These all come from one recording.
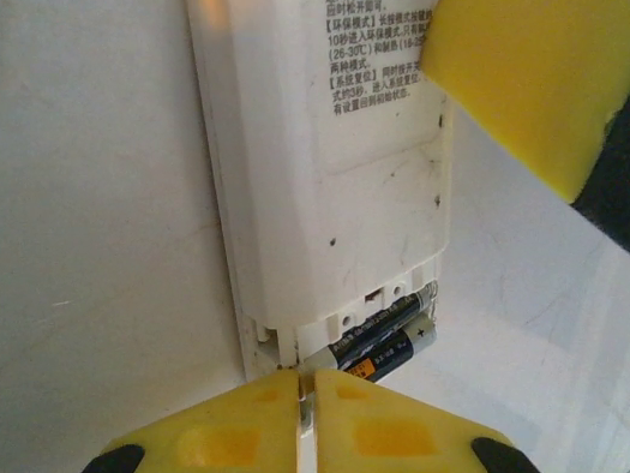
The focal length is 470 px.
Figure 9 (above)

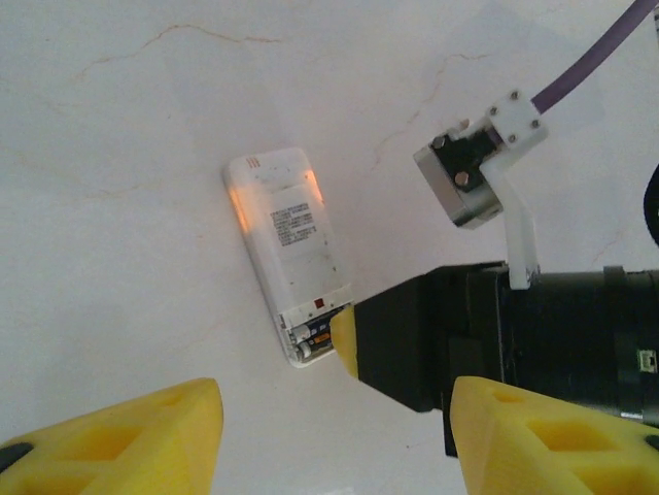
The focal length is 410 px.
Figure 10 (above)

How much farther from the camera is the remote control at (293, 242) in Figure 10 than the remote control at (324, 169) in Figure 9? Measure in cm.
16.0 cm
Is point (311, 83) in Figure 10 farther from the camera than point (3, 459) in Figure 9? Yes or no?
yes
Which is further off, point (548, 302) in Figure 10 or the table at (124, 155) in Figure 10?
the table at (124, 155) in Figure 10
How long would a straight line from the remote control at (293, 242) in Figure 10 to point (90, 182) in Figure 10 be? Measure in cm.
11.1 cm
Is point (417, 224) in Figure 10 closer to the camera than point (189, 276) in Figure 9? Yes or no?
no
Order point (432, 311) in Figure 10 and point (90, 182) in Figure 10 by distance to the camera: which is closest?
point (432, 311) in Figure 10
